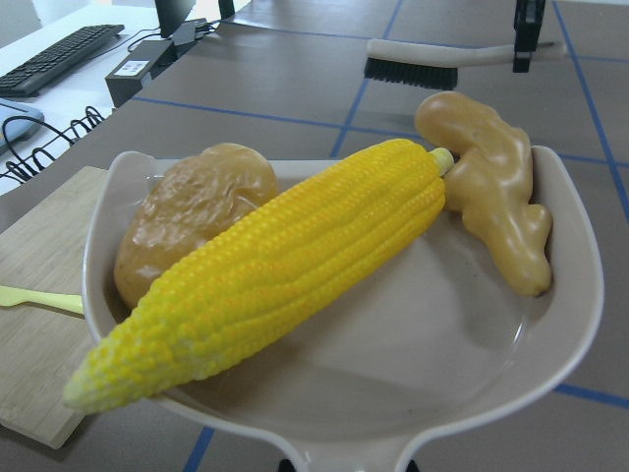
Question: what is distance of point 266,373 to the camera
Answer: Judging by eye, point 266,373 is 20.6 cm from the camera.

Question: Depth reading at point 323,136?
Answer: The distance from the camera to point 323,136 is 71.8 cm.

Question: So how far is point 266,373 from point 323,136?
Answer: The straight-line distance between point 266,373 and point 323,136 is 55.9 cm.

Question: Would you say point 94,398 lies more than 6 cm from where the camera is? Answer yes or no.
Answer: yes

Question: I need the actual distance from point 271,27 to point 438,25, not the on-screen one.
Answer: The 3D distance between point 271,27 and point 438,25 comes to 39.7 cm.

Question: More than 40 cm between the camera and point 587,133? Answer yes or no.
Answer: yes

Question: In this image, which is closer: point 271,27 or point 371,195?
Answer: Of point 271,27 and point 371,195, the one in front from the camera's view is point 371,195.

